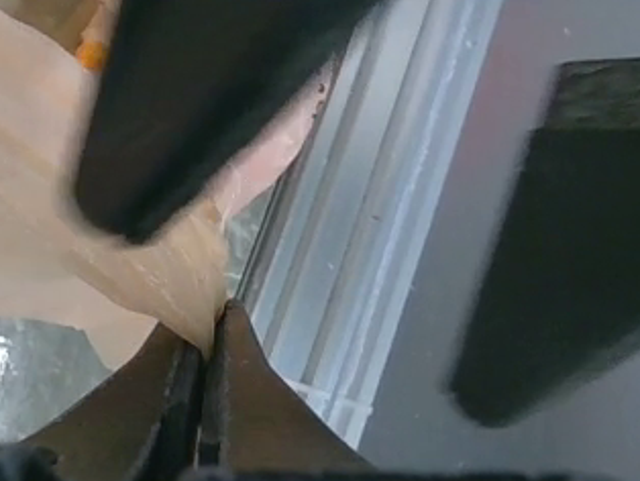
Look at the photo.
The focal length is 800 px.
Can you tell me which is farther away, point (469, 363) or point (237, 265)?
[A] point (237, 265)
[B] point (469, 363)
A
Can you tell me which is farther away, point (184, 363) or point (418, 125)?
[A] point (184, 363)
[B] point (418, 125)
B
Taking 0.2 meters as the threshold, is point (404, 107) beyond it from the camera?
[A] Yes
[B] No
A
Can you measure point (418, 125) to point (469, 363)?
[A] 0.31 meters
[B] 0.13 meters
[C] 0.20 meters
[D] 0.50 meters
A
Give me the range from the camera to point (477, 78).
[A] 0.48 meters
[B] 1.03 meters
A
Along the viewing direction, how far away is point (447, 329)?
[A] 0.75 meters
[B] 0.47 meters
[C] 0.29 meters
B
How far are point (477, 78) and point (184, 363) from each other?
[A] 0.40 meters
[B] 0.24 meters
[C] 0.15 meters
A
